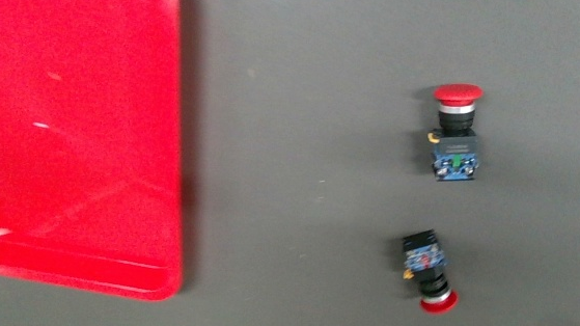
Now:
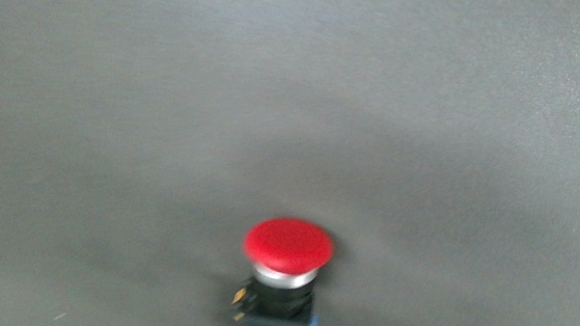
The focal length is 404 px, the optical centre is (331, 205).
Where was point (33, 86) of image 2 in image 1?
[302, 44]
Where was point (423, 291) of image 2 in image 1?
[534, 111]
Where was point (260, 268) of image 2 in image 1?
[443, 105]
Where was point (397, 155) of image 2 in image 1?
[505, 29]
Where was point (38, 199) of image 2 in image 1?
[306, 110]
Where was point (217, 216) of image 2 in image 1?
[406, 94]
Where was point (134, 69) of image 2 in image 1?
[355, 19]
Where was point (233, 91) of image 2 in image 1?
[409, 17]
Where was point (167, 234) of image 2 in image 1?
[379, 112]
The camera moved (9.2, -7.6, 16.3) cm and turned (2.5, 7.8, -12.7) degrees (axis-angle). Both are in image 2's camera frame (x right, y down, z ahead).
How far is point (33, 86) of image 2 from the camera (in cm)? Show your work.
Match in image 1: (302, 44)
Lens distortion: small
Corrected for the turn = (302, 44) rotated by (-2.5, -7.8, 12.7) degrees = (282, 54)
Disparity in x = 282 − 33 = 249 px
Pixels from centre = 282 − 331 = -49 px
Depth = (focal length × move right − pixels from centre × move ahead) / disparity = (404 × 9.2 − (-49) × 16.3) / 249 = (3716.8 − (-798.7)) / 249 = 4515.5 / 249 = 18.1 cm
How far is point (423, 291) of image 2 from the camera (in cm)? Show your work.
Match in image 1: (534, 111)
Lens distortion: small
Corrected for the turn = (534, 111) rotated by (-2.5, -7.8, 12.7) degrees = (481, 172)
Disparity in y = 172 − 291 = -119 px
Pixels from centre = 172 − 205 = -33 px
Depth = (focal length × move down − pixels from centre × move ahead) / disparity = (404 × (-7.6) − (-33) × 16.3) / (-119) = (-3070.4 − (-537.9)) / (-119) = -2532.5 / (-119) = 21.3 cm
